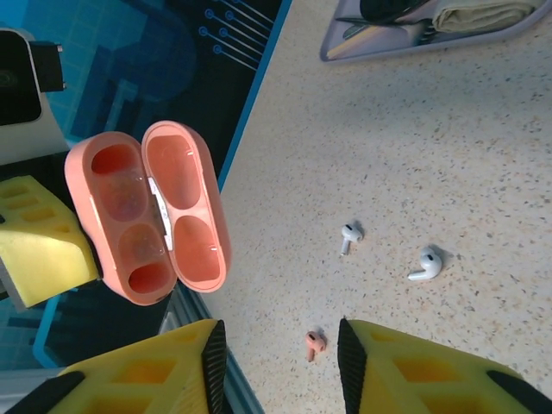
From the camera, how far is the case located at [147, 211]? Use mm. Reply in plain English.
Maybe 118 mm.
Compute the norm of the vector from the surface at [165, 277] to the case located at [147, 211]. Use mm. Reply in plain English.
I get 26 mm.
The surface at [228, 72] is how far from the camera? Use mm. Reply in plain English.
733 mm or so.
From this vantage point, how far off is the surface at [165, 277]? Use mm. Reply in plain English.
I'd estimate 126 mm.
